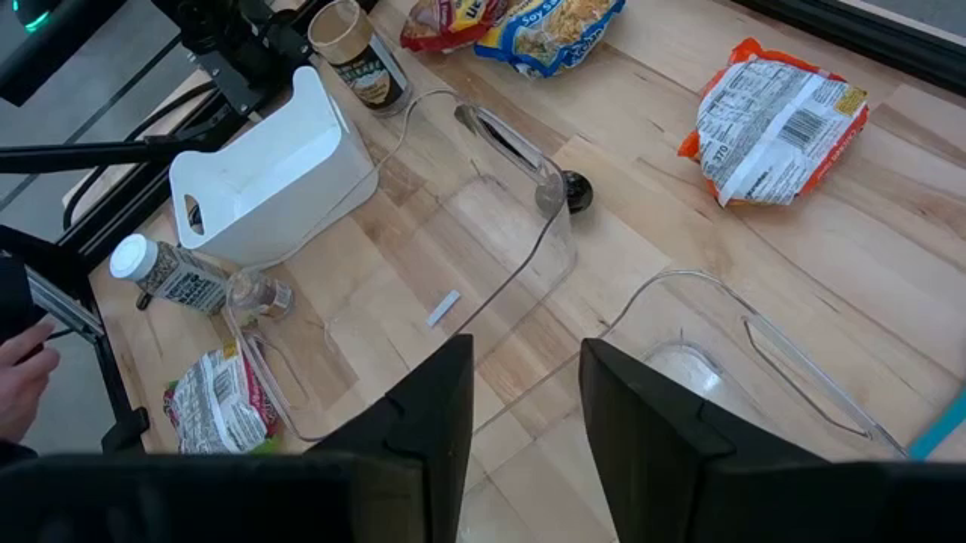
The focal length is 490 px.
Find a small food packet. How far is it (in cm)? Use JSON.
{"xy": [782, 113], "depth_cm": 35.8}
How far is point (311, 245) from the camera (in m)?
0.527
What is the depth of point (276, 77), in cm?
62.7
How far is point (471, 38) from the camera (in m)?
0.513
